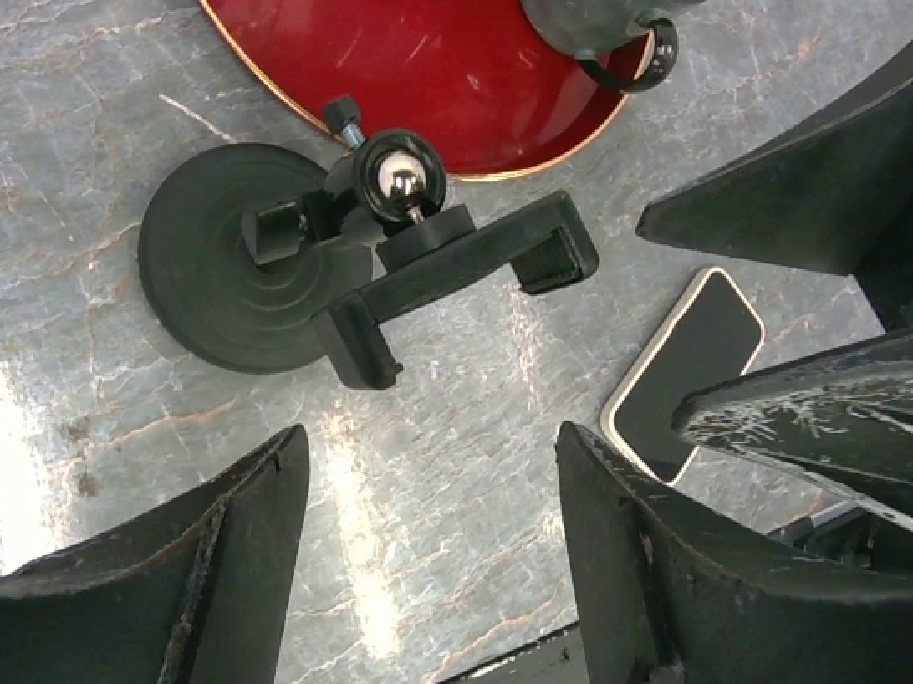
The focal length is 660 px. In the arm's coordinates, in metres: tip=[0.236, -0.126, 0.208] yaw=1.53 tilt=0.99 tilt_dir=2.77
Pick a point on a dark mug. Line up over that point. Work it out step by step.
Dark mug: at (587, 2)
Where the gripper would land: (261, 407)
Offset right in the picture ≈ 0.159 m
Offset up in the picture ≈ 0.216 m
Picture right, in the arm's axes = (cos(yaw), sin(yaw)) = (cos(1.53), sin(1.53)) = (0.041, 0.999)
Picture up, in the arm's axes = (-sin(yaw), cos(yaw)) = (-0.999, 0.041)
Move = offset right × picture right + offset up × picture up = 0.159 × (0.041, 0.999) + 0.216 × (-0.999, 0.041) = (-0.209, 0.168) m
Goal = tip + move = (0.236, -0.126) + (-0.209, 0.168) = (0.027, 0.042) m
Distance to move = √((-0.209)² + 0.168²) = 0.268 m
Lined up to begin with (within 0.02 m)? 0.268 ≥ 0.02, so no
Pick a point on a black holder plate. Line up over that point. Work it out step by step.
Black holder plate: at (238, 313)
Where the gripper would land: (261, 407)
Offset right in the picture ≈ -0.014 m
Offset up in the picture ≈ 0.044 m
Picture right, in the arm's axes = (cos(yaw), sin(yaw)) = (cos(1.53), sin(1.53)) = (0.041, 0.999)
Picture up, in the arm's axes = (-sin(yaw), cos(yaw)) = (-0.999, 0.041)
Move = offset right × picture right + offset up × picture up = -0.014 × (0.041, 0.999) + 0.044 × (-0.999, 0.041) = (-0.045, -0.012) m
Goal = tip + move = (0.236, -0.126) + (-0.045, -0.012) = (0.191, -0.138) m
Distance to move = √((-0.045)² + (-0.012)²) = 0.047 m
Lined up to begin with (within 0.02 m)? 0.047 ≥ 0.02, so no
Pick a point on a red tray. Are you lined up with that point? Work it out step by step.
Red tray: at (450, 66)
Where the gripper would land: (261, 407)
Offset right in the picture ≈ 0.102 m
Offset up in the picture ≈ 0.191 m
Picture right, in the arm's axes = (cos(yaw), sin(yaw)) = (cos(1.53), sin(1.53)) = (0.041, 0.999)
Picture up, in the arm's axes = (-sin(yaw), cos(yaw)) = (-0.999, 0.041)
Move = offset right × picture right + offset up × picture up = 0.102 × (0.041, 0.999) + 0.191 × (-0.999, 0.041) = (-0.187, 0.110) m
Goal = tip + move = (0.236, -0.126) + (-0.187, 0.110) = (0.049, -0.016) m
Distance to move = √((-0.187)² + 0.110²) = 0.217 m
Lined up (within 0.02 m)? 0.217 ≥ 0.02, so no
